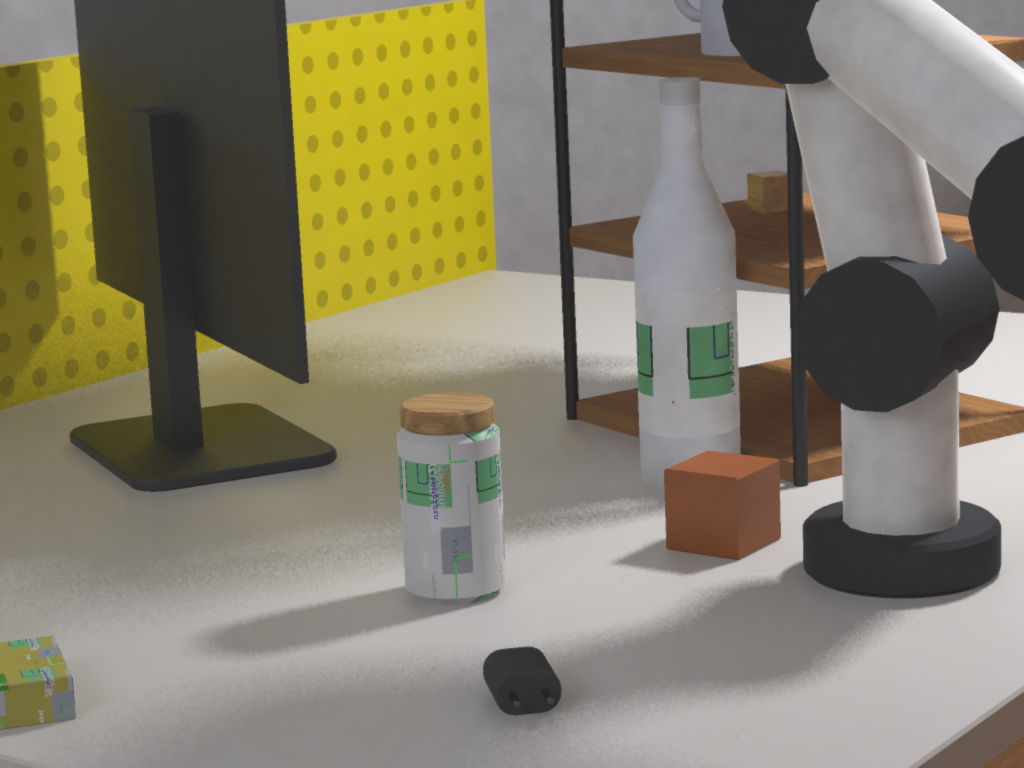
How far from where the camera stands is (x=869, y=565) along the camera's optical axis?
5.248 feet

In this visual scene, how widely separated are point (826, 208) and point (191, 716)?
0.510 m

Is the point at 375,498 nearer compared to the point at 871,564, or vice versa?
the point at 871,564

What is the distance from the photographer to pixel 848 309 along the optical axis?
62.25 inches

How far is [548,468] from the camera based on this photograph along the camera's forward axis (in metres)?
1.959

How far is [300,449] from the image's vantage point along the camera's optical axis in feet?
6.602

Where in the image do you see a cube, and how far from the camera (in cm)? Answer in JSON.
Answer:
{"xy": [767, 191], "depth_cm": 210.3}

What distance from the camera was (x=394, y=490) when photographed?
1915mm

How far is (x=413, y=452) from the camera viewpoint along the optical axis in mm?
1611

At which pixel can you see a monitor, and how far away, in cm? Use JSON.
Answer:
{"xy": [196, 227], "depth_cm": 198.1}

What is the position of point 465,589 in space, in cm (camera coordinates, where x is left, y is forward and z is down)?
(3.0, 162.3, 13.2)

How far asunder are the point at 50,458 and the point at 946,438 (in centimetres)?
79.4

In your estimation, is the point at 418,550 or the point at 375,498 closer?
the point at 418,550

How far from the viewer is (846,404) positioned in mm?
1596

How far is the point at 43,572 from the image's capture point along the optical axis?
1743 millimetres

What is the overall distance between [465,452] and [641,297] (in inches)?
12.30

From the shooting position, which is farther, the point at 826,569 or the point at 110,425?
the point at 110,425

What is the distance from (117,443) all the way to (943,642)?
803 mm

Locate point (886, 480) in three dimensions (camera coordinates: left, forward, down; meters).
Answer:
(-0.239, 1.611, 0.062)
